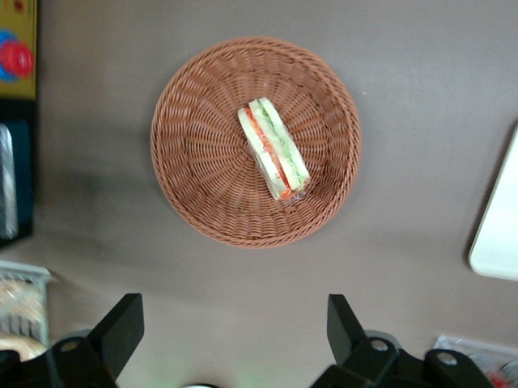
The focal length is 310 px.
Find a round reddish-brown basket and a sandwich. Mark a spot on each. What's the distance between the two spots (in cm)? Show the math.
Round reddish-brown basket: at (202, 161), depth ≈ 48.6 cm
Sandwich: at (273, 148), depth ≈ 39.6 cm
Difference in the image plane ≈ 10.7 cm
Depth difference = 48.6 − 39.6 = 9.0 cm
Straight-line distance = √(difference in the image plane² + depth difference²) = √(10.7² + 9.0²) = 14.0 cm
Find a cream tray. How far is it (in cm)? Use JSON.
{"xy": [497, 234], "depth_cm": 50.1}
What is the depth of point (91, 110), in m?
0.486
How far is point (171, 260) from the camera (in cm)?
55.6
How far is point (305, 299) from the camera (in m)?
0.564
